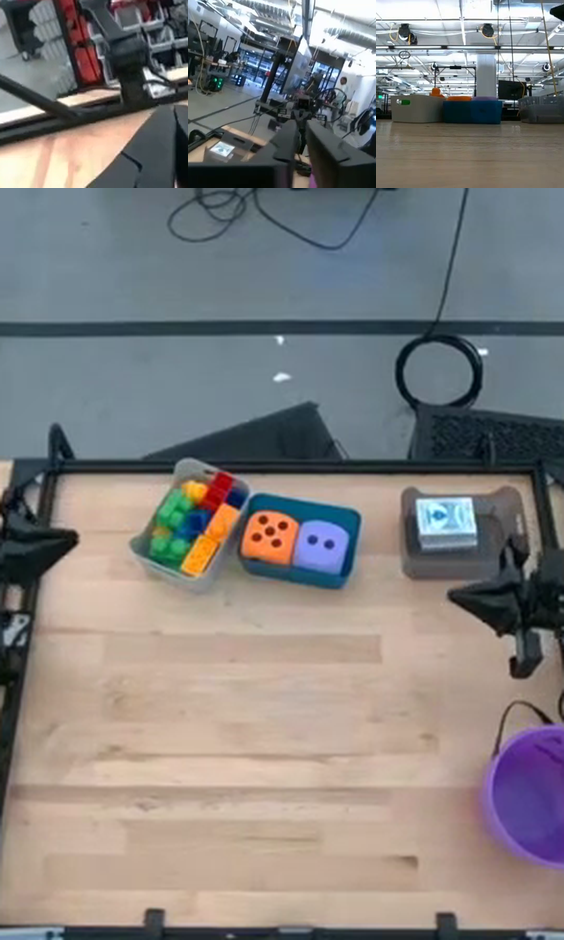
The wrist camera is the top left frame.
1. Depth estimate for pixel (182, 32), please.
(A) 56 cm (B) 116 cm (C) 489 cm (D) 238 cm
D
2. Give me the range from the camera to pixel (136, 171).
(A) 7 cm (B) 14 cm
A
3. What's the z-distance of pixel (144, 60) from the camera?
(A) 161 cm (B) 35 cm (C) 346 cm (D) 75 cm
D
